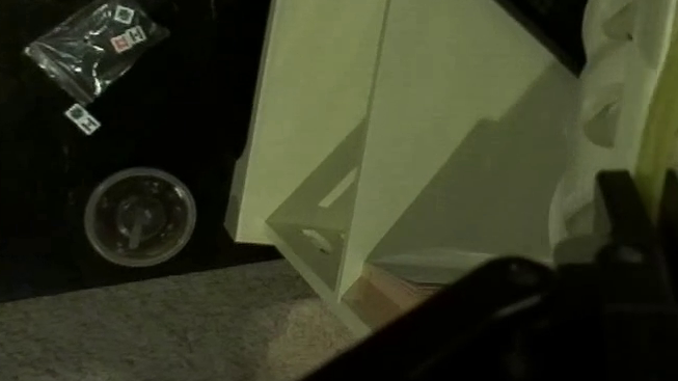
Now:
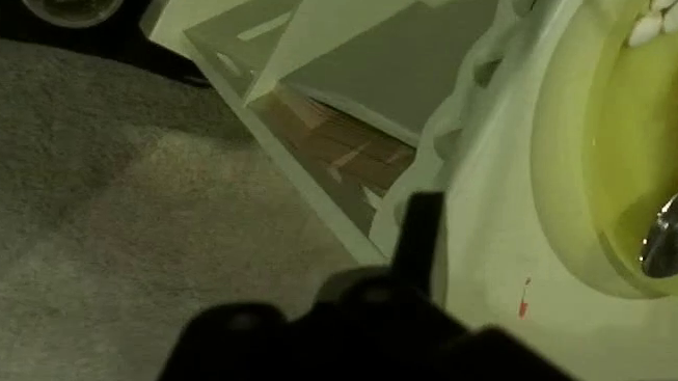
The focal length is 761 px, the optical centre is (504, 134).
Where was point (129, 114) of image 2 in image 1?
[253, 300]
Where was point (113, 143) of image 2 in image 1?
[248, 333]
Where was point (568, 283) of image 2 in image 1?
out of view
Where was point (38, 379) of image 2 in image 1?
out of view
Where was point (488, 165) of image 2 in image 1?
hidden
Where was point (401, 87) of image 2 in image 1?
[495, 216]
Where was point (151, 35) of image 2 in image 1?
[236, 235]
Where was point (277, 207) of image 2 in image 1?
hidden
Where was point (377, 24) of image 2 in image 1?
[446, 161]
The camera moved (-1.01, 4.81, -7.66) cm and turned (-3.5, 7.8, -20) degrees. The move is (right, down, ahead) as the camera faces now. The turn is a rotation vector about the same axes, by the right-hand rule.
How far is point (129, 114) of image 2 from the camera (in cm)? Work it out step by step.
Same point in image 1: (253, 300)
Lens distortion: small
Corrected for the turn = (253, 300) rotated by (3.5, -7.8, 20) degrees = (100, 142)
Disparity in x = 100 − 129 = -29 px
Pixels from centre = 100 − 504 = -404 px
Depth = (focal length × move right − pixels from centre × move ahead) ÷ disparity = (761 × (-1.01) − (-404) × (-7.66)) ÷ (-29) = (-768.61 − 3094.64) ÷ (-29) = -3863.25 ÷ (-29) = 133.2 cm
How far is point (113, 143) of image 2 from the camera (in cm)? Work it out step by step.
Same point in image 1: (248, 333)
Lens distortion: small
Corrected for the turn = (248, 333) rotated by (3.5, -7.8, 20) degrees = (83, 173)
Disparity in x = 83 − 113 = -30 px
Pixels from centre = 83 − 504 = -421 px
Depth = (focal length × move right − pixels from centre × move ahead) ÷ disparity = (761 × (-1.01) − (-421) × (-7.66)) ÷ (-30) = (-768.61 − 3224.86) ÷ (-30) = -3993.47 ÷ (-30) = 133.1 cm
